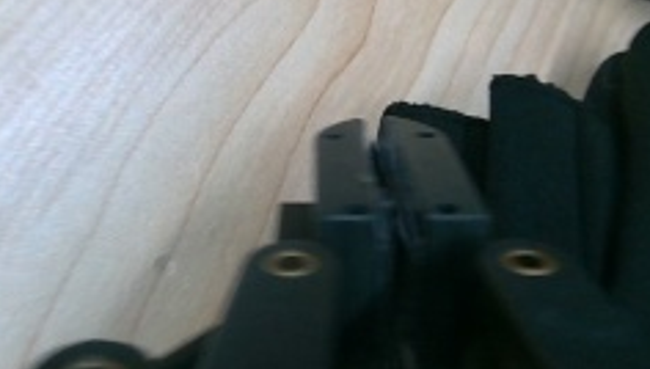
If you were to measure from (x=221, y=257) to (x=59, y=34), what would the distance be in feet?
0.201

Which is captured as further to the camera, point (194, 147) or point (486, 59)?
point (486, 59)

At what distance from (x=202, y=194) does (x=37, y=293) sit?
0.037 m

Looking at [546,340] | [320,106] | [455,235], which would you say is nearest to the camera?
[546,340]

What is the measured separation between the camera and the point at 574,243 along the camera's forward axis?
0.412 ft

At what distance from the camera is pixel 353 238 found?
84mm

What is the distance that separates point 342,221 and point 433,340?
0.075 ft

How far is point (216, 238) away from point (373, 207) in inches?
1.95

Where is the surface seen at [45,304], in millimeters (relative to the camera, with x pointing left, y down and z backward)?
(53, 23, -113)

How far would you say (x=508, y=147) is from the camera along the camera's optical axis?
0.135m

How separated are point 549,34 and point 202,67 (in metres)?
0.095

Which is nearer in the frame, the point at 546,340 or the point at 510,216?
the point at 546,340

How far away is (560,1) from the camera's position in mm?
169

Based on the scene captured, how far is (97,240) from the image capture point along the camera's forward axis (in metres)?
0.119

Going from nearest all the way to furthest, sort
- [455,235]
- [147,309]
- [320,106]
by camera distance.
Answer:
1. [455,235]
2. [147,309]
3. [320,106]

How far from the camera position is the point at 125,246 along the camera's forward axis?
12.0 centimetres

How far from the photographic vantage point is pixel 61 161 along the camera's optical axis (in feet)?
0.403

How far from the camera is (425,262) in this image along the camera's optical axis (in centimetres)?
8.4

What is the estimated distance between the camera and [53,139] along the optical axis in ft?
0.406

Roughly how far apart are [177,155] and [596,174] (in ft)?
0.314

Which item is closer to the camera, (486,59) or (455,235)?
(455,235)

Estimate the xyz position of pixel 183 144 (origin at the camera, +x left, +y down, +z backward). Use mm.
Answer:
(31, -9, -130)

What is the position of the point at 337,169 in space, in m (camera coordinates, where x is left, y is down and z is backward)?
(-0.002, -0.002, -0.097)
